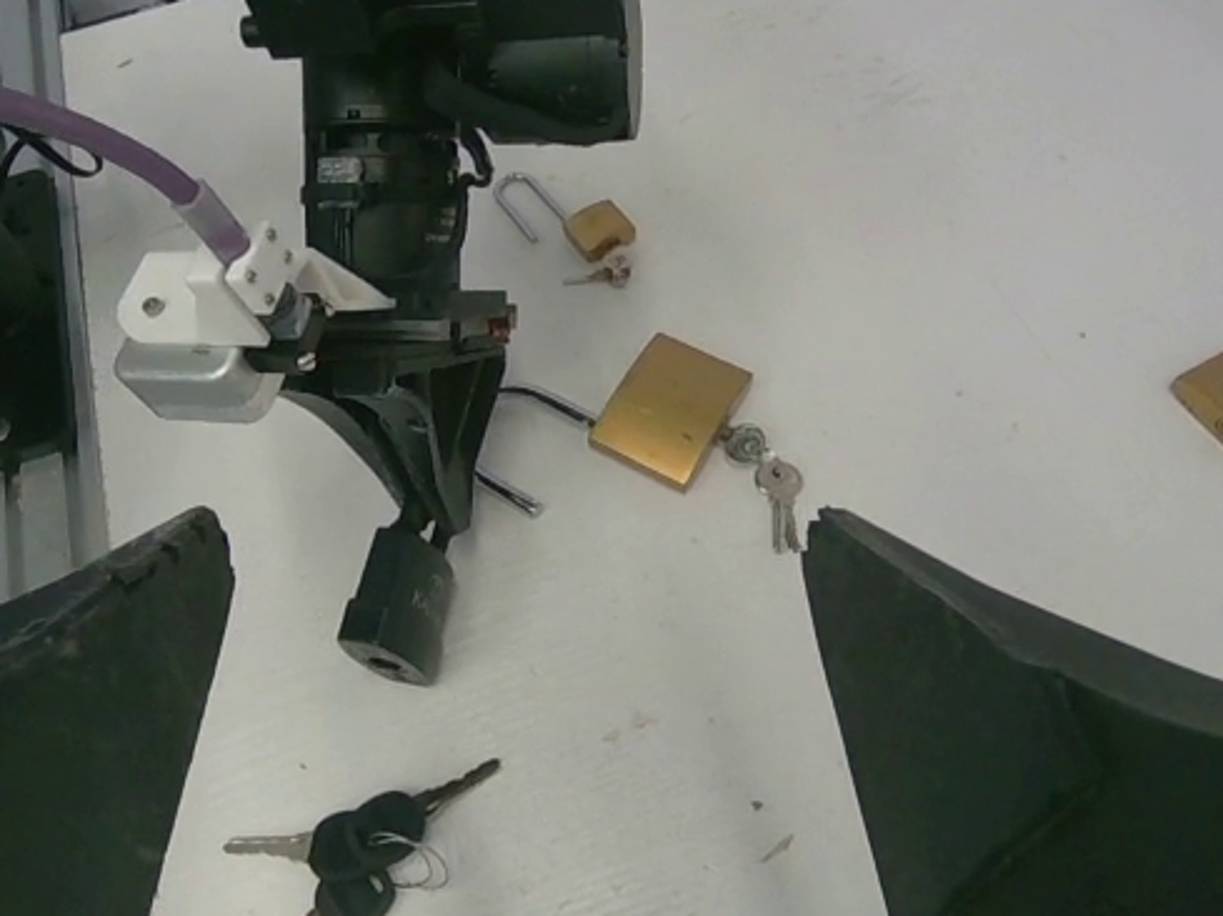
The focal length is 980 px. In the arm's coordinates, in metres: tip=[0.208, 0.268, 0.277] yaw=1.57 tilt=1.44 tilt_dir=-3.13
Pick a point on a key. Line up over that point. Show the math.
Key: at (779, 476)
Going straight down, the gripper lands at: (585, 822)
Offset right in the image ≈ 0.090 m
Offset up in the image ≈ 0.144 m
Image right, in the arm's axes = (cos(yaw), sin(yaw)) = (cos(1.57), sin(1.57)) = (0.001, 1.000)
Image up, in the arm's axes = (-sin(yaw), cos(yaw)) = (-1.000, 0.001)
Move = offset right * image right + offset up * image up = 0.090 * (0.001, 1.000) + 0.144 * (-1.000, 0.001) = (-0.144, 0.090) m
New position = tip + move = (0.208, 0.268) + (-0.144, 0.090) = (0.064, 0.358) m
Length of the move = sqrt((-0.144)^2 + 0.090^2) = 0.170 m
Already lined up (within 0.02 m)? 0.170 >= 0.02, so no
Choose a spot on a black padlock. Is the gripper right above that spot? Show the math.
Black padlock: at (393, 621)
Going straight down, the gripper lands at: (585, 822)
Offset right in the image ≈ -0.067 m
Offset up in the image ≈ 0.061 m
Image right, in the arm's axes = (cos(yaw), sin(yaw)) = (cos(1.57), sin(1.57)) = (0.001, 1.000)
Image up, in the arm's axes = (-sin(yaw), cos(yaw)) = (-1.000, 0.001)
Move = offset right * image right + offset up * image up = -0.067 * (0.001, 1.000) + 0.061 * (-1.000, 0.001) = (-0.061, -0.067) m
New position = tip + move = (0.208, 0.268) + (-0.061, -0.067) = (0.147, 0.201) m
Length of the move = sqrt((-0.061)^2 + (-0.067)^2) = 0.091 m
Lined up (within 0.02 m)? 0.091 >= 0.02, so no
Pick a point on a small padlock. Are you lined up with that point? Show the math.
Small padlock: at (601, 226)
Going straight down, the gripper lands at: (585, 822)
Offset right in the image ≈ 0.016 m
Offset up in the image ≈ 0.286 m
Image right, in the arm's axes = (cos(yaw), sin(yaw)) = (cos(1.57), sin(1.57)) = (0.001, 1.000)
Image up, in the arm's axes = (-sin(yaw), cos(yaw)) = (-1.000, 0.001)
Move = offset right * image right + offset up * image up = 0.016 * (0.001, 1.000) + 0.286 * (-1.000, 0.001) = (-0.286, 0.016) m
New position = tip + move = (0.208, 0.268) + (-0.286, 0.016) = (-0.078, 0.284) m
Length of the move = sqrt((-0.286)^2 + 0.016^2) = 0.286 m
Lined up (within 0.02 m)? 0.286 >= 0.02, so no
